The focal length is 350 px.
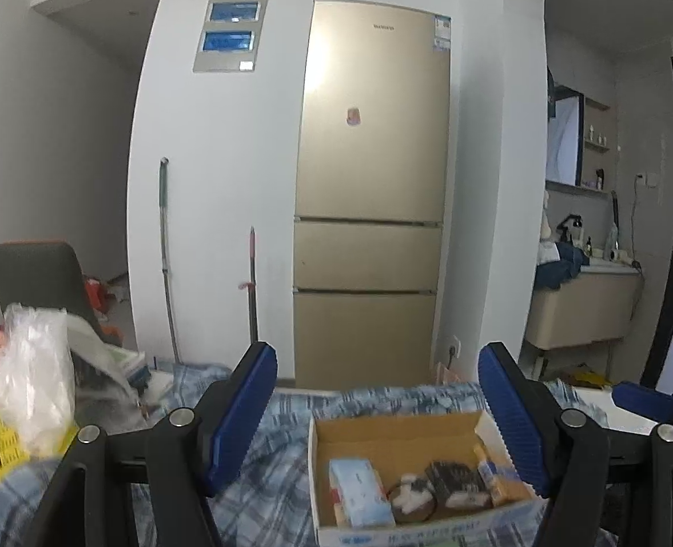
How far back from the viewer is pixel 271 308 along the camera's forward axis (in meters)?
1.746

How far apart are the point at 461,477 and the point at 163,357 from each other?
6.056 feet

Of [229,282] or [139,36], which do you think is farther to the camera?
[139,36]

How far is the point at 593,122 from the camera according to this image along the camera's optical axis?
1614mm

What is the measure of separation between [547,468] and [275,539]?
304 millimetres

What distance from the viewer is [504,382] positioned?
0.304ft

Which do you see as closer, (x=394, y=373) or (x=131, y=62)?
(x=394, y=373)

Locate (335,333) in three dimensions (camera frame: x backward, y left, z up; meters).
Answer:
(-1.265, 0.004, -0.217)

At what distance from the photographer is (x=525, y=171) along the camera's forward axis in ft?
4.115

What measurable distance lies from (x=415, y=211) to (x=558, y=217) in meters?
1.160

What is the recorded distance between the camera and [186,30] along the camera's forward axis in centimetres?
138.9

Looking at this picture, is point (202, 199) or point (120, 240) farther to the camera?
point (120, 240)

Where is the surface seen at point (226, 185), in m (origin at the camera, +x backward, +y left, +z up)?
(-1.602, 0.539, 0.414)

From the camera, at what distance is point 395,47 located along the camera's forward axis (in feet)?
3.423

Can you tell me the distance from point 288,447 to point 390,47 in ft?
4.001

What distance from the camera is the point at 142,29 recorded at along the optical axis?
209.7cm

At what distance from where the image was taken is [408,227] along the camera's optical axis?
1.195 m

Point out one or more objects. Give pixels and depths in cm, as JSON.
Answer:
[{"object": "open cardboard box", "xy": [394, 429], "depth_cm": 43.4}, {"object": "tissue pack", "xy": [358, 491], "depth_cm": 28.6}]
